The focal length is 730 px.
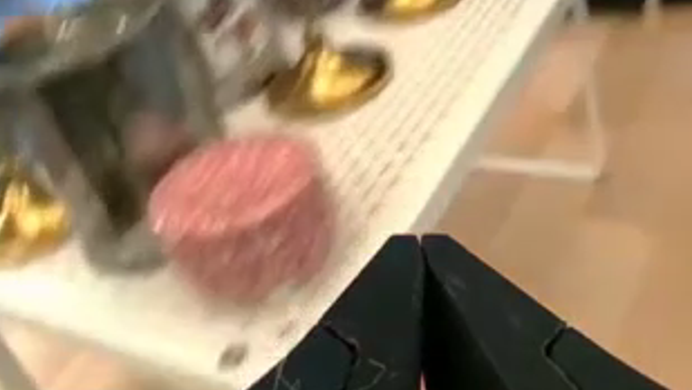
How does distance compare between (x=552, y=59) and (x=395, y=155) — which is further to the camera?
(x=552, y=59)

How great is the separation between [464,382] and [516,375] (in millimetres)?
13

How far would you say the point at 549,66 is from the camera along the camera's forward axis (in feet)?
2.100

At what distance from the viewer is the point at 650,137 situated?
52.1 centimetres

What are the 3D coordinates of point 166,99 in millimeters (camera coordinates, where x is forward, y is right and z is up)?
(274, -68, 36)

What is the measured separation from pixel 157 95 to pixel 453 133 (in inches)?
4.92

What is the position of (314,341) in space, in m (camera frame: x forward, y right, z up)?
(0.072, -0.003, -0.014)

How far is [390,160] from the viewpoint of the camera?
0.311 meters

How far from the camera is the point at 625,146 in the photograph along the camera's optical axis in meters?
0.522

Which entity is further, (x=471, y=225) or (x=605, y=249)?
(x=471, y=225)

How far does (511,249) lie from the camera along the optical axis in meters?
0.471

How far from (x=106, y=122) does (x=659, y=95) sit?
0.450 meters

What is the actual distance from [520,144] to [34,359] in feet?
1.273

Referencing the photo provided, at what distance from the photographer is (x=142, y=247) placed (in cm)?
28.6

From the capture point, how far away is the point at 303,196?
0.243m

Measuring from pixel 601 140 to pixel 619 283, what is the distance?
0.393 feet

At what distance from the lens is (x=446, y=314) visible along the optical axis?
84 mm

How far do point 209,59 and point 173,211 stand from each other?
0.144 metres

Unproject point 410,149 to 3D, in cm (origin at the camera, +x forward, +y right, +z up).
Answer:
(31.2, 2.8, 2.0)

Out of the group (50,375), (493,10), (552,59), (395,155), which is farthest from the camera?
(552,59)

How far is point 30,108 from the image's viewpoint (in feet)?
0.837

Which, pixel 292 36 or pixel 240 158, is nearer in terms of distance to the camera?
pixel 240 158

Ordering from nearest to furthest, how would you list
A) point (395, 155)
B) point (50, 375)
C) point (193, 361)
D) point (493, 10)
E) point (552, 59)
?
point (193, 361) → point (395, 155) → point (493, 10) → point (50, 375) → point (552, 59)
